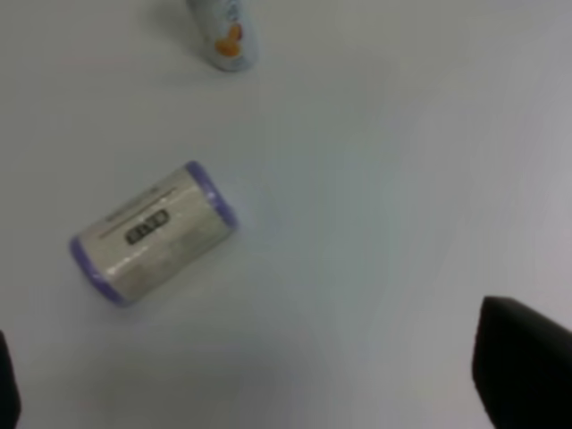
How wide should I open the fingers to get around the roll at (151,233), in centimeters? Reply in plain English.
The real-world width of the roll at (151,233) is close to 6.6 cm.
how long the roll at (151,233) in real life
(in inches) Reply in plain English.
The span of the roll at (151,233) along its longest direction is 4.5 in.
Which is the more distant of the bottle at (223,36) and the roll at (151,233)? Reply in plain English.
Comparing the roll at (151,233) and the bottle at (223,36), the more distant object is the bottle.
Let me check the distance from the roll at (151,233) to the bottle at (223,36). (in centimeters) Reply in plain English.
The 3D distance between the roll at (151,233) and the bottle at (223,36) comes to 20.3 cm.
